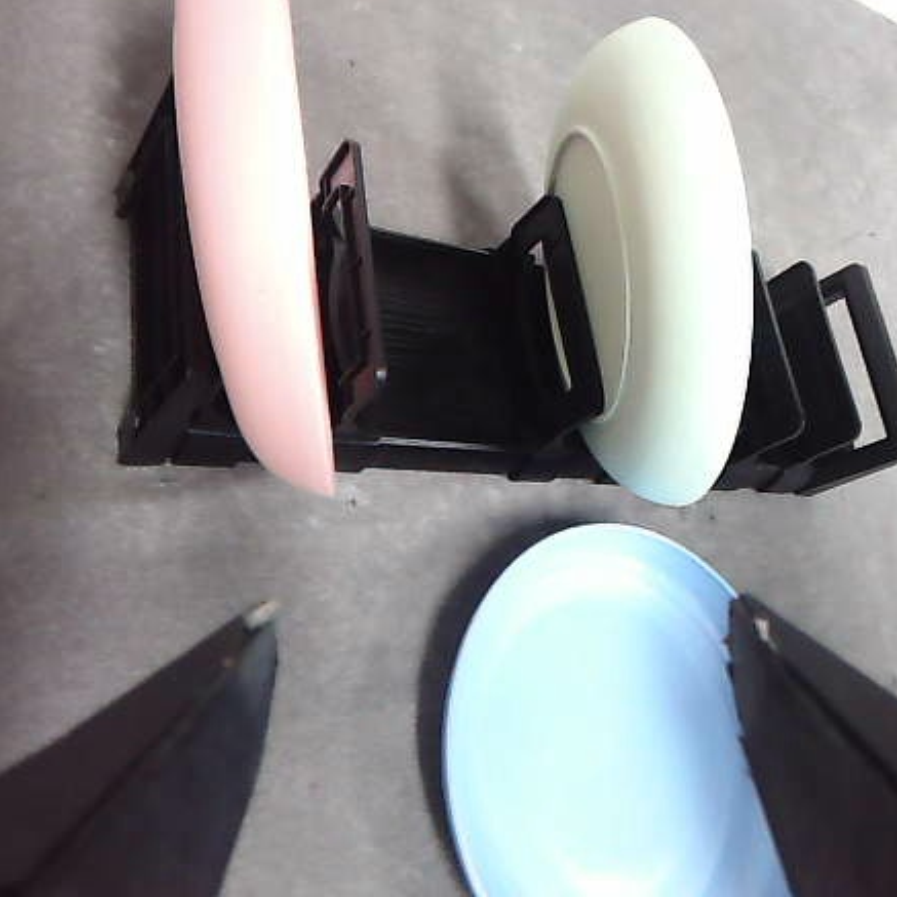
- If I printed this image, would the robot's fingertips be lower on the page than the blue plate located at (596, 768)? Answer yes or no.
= no
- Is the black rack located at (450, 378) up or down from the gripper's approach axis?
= down
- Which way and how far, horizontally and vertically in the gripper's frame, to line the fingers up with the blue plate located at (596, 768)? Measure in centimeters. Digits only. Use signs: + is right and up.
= [+3.8, -21.7]
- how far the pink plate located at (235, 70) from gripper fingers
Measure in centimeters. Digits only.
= 16.1
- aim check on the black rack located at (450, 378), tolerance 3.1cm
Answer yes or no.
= no
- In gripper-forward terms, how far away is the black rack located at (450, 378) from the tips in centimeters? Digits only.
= 30.6
